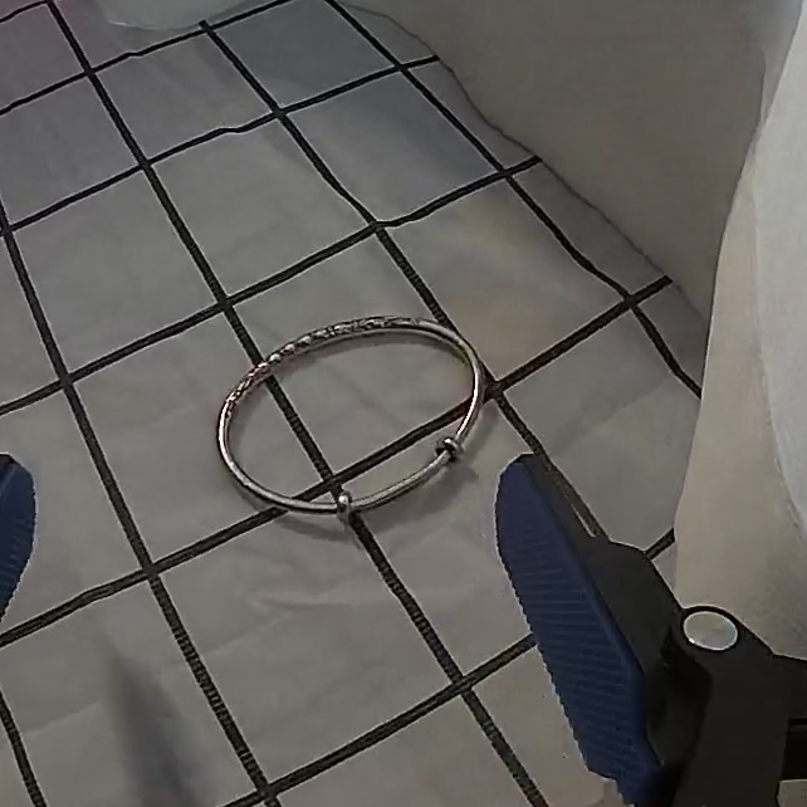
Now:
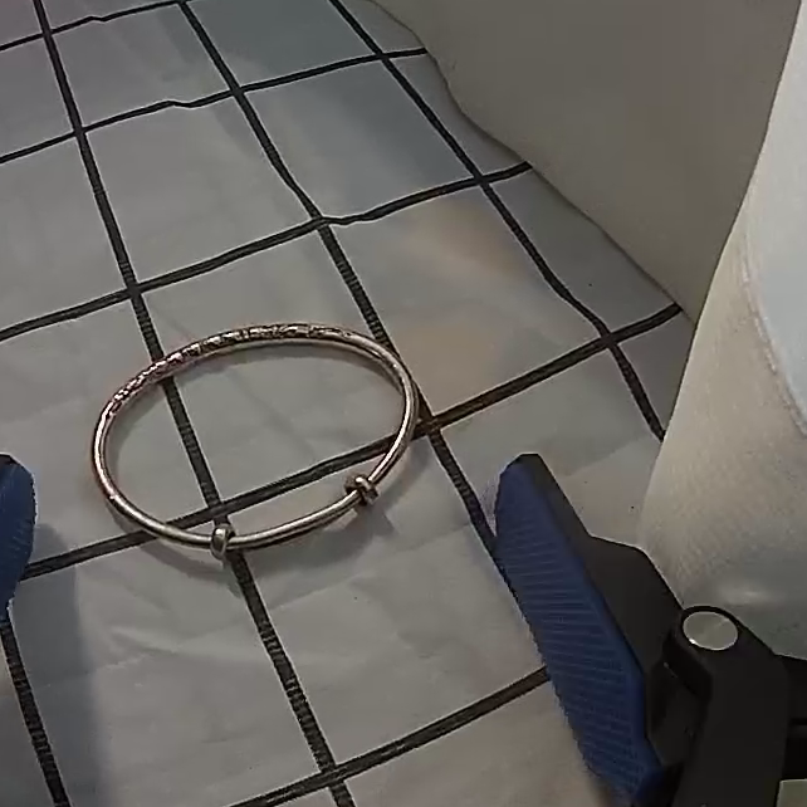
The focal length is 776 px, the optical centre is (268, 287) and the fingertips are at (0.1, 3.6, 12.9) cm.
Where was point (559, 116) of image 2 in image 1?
[568, 114]
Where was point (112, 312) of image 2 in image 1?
[209, 325]
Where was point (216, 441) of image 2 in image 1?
[320, 424]
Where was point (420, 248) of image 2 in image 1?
[464, 239]
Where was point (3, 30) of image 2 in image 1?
[46, 72]
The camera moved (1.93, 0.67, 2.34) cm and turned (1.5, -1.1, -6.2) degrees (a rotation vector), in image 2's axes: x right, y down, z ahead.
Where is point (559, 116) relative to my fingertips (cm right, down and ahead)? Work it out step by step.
In image 1: (568, 114)
Lens distortion: large, but it mostly cancels out here
Corrected for the turn = (568, 114) rotated by (-1.5, 1.1, 6.2) degrees = (600, 168)
Disparity in y = 168 − 116 = 52 px
Pixels from centre = 168 − 287 = -119 px
Depth = (focal length × move down − pixels from centre × move ahead) ÷ disparity = (776 × 0.67 − (-119) × 2.34) ÷ 52 = (519.92 − (-278.46)) ÷ 52 = 798.38 ÷ 52 = 15.4 cm
Right of the camera ≈ 6.2 cm
Down from the camera ≈ -3.6 cm
Offset = (right, down, depth) − fingertips = (6.2, -3.6, 15.4) − (0.1, 3.6, 12.9) = (6.1, -7.2, 2.5) cm
Between the fingers? no
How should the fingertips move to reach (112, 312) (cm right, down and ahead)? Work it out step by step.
In image 1: (209, 325)
Lens distortion: small
Corrected for the turn = (209, 325) rotated by (-1.5, 1.1, 6.2) degrees = (219, 339)
Disparity in x = 219 − 112 = 107 px
Pixels from centre = 219 − 268 = -49 px
Depth = (focal length × move right − pixels from centre × move ahead) ÷ disparity = (776 × 1.93 − (-49) × 2.34) ÷ 107 = (1497.68 − (-114.66)) ÷ 107 = 1612.34 ÷ 107 = 15.1 cm
Right of the camera = (x − centre x) × depth ÷ focal length = (112 − 268) × 15.1 ÷ 776 = -3.0 cm
Down from the camera = (y − centre y) × depth ÷ focal length = (312 − 287) × 15.1 ÷ 776 = 0.5 cm
Offset = (right, down, depth) − fingertips = (-3.0, 0.5, 15.1) − (0.1, 3.6, 12.9) = (-3.1, -3.1, 2.2) cm
Between the fingers? no
